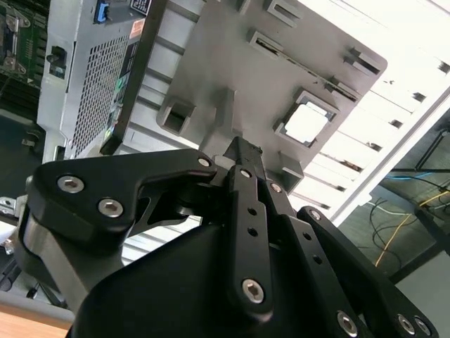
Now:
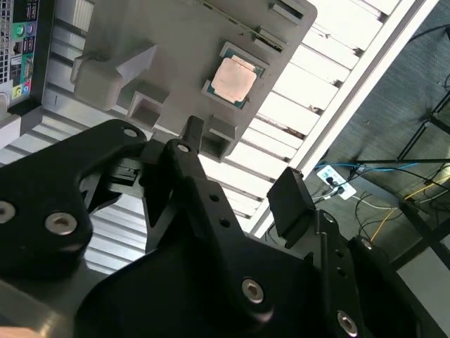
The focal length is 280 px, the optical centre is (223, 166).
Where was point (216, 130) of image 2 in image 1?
[288, 168]
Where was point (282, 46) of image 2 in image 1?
[355, 96]
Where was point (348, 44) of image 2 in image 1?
[410, 89]
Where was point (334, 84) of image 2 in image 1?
[392, 123]
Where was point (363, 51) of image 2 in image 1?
[425, 97]
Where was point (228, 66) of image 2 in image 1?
[302, 111]
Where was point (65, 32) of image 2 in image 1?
[152, 79]
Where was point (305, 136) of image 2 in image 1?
[361, 169]
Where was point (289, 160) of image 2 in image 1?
[343, 189]
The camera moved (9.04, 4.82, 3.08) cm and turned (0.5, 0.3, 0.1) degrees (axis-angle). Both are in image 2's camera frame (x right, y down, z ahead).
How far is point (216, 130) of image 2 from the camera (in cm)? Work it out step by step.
Same point in image 1: (288, 168)
Lens distortion: small
With the camera's turn undone = (288, 168) rotated by (-0.5, -0.3, -0.1) degrees = (286, 170)
Parallax in x = 286 - 216 = 70 px
Pixels from centre = 286 - 223 = 63 px
Depth = (focal length * move right - pixels from centre * move ahead) / parallax = (280 * 9.04 - 63 * 3.08) / 70 = (2531.2 - 194.04) / 70 = 2337.16 / 70 = 33.4 cm
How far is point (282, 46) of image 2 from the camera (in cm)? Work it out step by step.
Same point in image 1: (355, 96)
Lens distortion: small
With the camera's turn undone = (355, 96) rotated by (-0.5, -0.3, -0.1) degrees = (353, 99)
Parallax in x = 353 - 282 = 71 px
Pixels from centre = 353 - 223 = 130 px
Depth = (focal length * move right - pixels from centre * move ahead) / parallax = (280 * 9.04 - 130 * 3.08) / 71 = (2531.2 - 400.4) / 71 = 2130.8 / 71 = 30.0 cm
